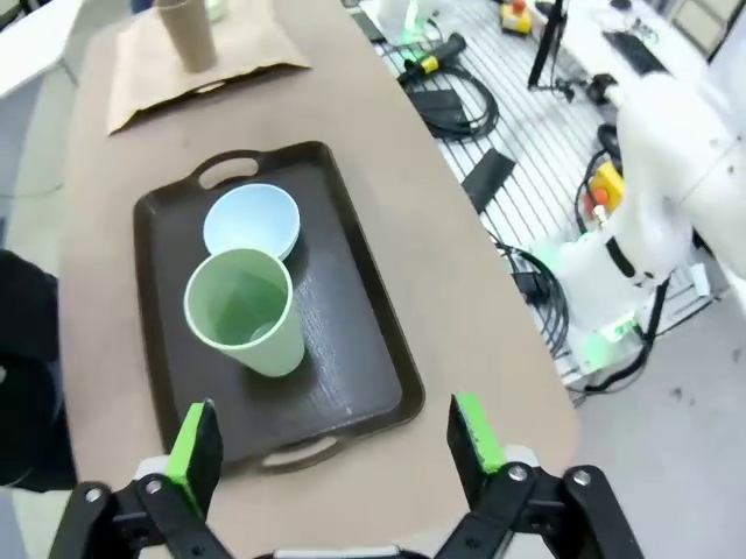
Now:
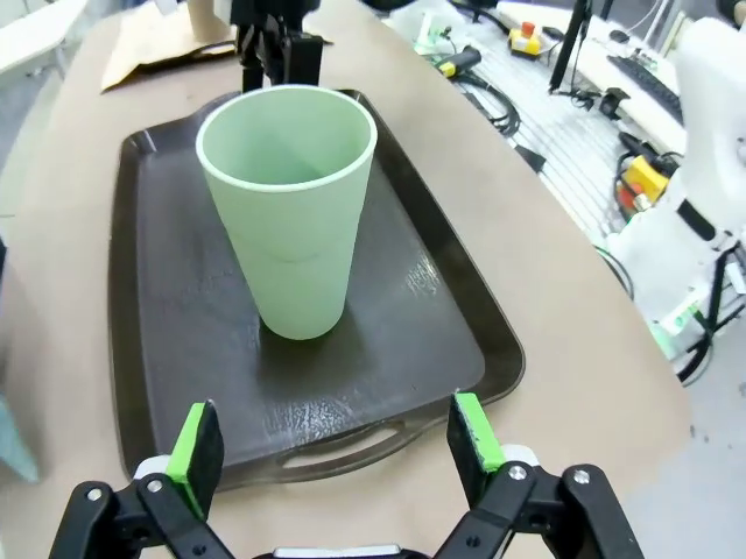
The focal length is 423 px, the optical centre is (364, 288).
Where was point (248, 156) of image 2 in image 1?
[220, 287]
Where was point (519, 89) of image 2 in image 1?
[504, 76]
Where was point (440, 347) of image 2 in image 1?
[370, 381]
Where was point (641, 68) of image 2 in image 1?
[639, 43]
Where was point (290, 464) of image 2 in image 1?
[268, 462]
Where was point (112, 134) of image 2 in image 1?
[124, 186]
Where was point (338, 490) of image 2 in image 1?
[299, 475]
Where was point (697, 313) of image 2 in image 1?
[636, 326]
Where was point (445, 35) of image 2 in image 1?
[432, 21]
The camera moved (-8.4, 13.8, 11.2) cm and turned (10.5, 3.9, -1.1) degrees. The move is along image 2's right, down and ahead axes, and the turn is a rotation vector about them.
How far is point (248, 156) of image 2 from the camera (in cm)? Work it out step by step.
Same point in image 1: (220, 287)
Lens distortion: too large to triangulate
Depth by eye ≈ 23.1 cm
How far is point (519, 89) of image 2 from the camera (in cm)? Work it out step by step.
Same point in image 1: (504, 76)
Lens distortion: too large to triangulate
Depth by eye ≈ 85.6 cm
